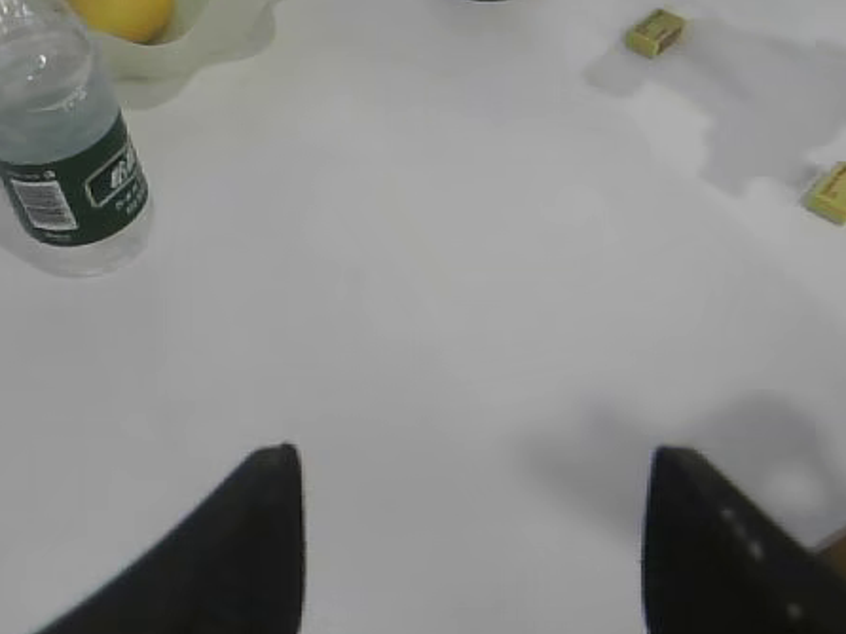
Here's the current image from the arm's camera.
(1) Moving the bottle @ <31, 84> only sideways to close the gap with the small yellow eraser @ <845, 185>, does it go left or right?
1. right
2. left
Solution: 1
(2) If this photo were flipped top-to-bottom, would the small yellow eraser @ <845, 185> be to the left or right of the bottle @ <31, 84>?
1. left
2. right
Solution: 2
